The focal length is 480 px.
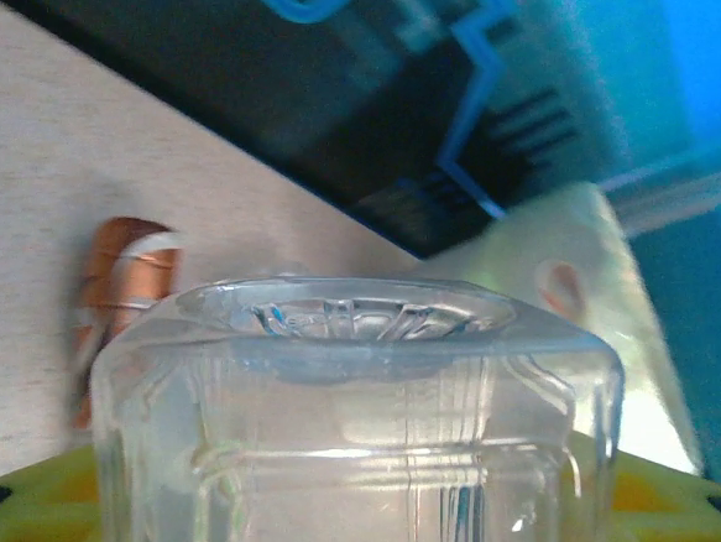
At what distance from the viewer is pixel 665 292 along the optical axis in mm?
683

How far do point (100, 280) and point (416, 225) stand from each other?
1.696 ft

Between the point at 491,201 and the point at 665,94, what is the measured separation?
0.794ft

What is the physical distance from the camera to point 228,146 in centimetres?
50.4

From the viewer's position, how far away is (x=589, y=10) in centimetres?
42.2

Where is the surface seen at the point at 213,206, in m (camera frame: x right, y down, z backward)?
(-0.142, -0.063, -0.461)

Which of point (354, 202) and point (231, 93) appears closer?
point (231, 93)

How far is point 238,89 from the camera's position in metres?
0.46

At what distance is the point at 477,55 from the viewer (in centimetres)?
45.5

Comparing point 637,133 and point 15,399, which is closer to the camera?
point 15,399

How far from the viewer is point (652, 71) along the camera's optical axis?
49.6 cm

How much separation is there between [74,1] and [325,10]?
197 mm

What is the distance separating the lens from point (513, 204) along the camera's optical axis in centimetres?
71.5

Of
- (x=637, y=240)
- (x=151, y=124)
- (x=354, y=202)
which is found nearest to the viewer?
(x=151, y=124)

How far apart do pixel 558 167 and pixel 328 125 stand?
31.9 centimetres

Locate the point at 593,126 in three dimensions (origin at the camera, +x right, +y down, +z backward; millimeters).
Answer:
(274, -170, -568)

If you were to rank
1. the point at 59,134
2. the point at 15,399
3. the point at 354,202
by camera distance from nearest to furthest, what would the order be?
the point at 15,399 < the point at 59,134 < the point at 354,202

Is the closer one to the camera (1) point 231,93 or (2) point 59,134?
(2) point 59,134

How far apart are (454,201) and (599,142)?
195 millimetres

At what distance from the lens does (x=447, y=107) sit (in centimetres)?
51.5

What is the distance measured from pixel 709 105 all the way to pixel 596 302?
37.0cm

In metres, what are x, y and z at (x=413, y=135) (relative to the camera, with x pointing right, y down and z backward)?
(0.061, -0.155, -0.551)

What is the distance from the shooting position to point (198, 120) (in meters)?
0.50
